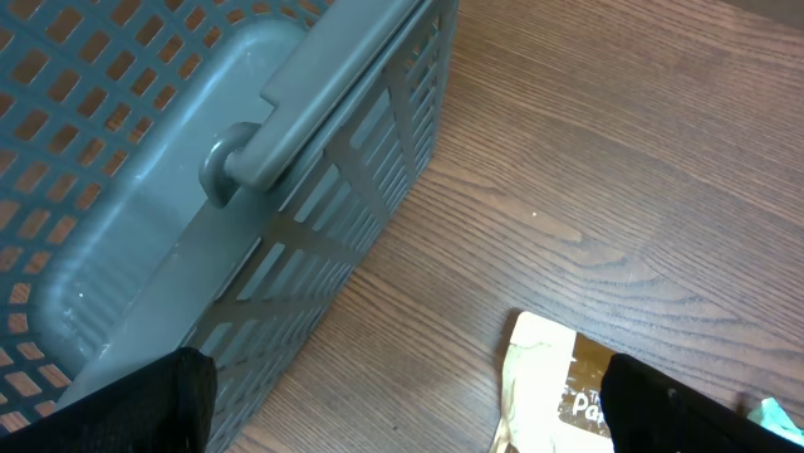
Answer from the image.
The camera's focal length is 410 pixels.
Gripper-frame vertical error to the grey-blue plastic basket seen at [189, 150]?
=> The gripper's vertical error to the grey-blue plastic basket seen at [189, 150], expressed in its own frame, is 1.3 in down.
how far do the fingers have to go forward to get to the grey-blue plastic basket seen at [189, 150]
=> The grey-blue plastic basket seen at [189, 150] is 12.1 in ahead.
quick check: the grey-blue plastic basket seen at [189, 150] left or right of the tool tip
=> I'm going with left.
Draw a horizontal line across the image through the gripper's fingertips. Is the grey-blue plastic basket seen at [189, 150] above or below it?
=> In the image, the grey-blue plastic basket seen at [189, 150] is above the gripper's fingertips.
